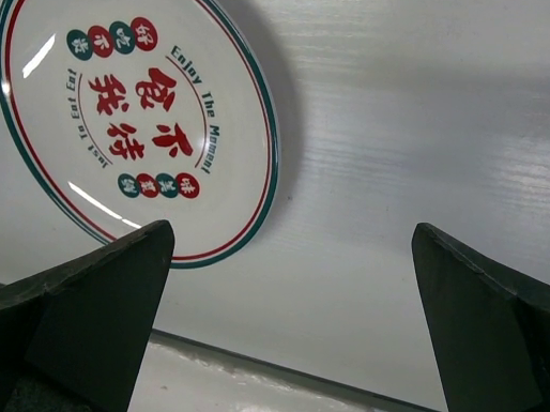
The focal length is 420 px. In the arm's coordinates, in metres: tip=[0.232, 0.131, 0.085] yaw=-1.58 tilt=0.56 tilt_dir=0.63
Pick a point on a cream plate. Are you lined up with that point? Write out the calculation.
Cream plate: pixel (134, 94)
Where the gripper would land: (345, 161)
Offset right in the picture ≈ -0.117 m
Offset up in the picture ≈ 0.026 m
Picture right, in the arm's axes = (cos(yaw), sin(yaw)) = (cos(-1.58), sin(-1.58)) = (-0.009, -1.000)
Picture up, in the arm's axes = (-sin(yaw), cos(yaw)) = (1.000, -0.009)
Move = offset right · picture right + offset up · picture up = -0.117 · (-0.009, -1.000) + 0.026 · (1.000, -0.009) = (0.027, 0.117) m
New position = tip + move = (0.232, 0.131) + (0.027, 0.117) = (0.259, 0.248) m
Length of the move = √(0.027² + 0.117²) = 0.120 m
Lined up (within 0.02 m)? 0.120 ≥ 0.02, so no
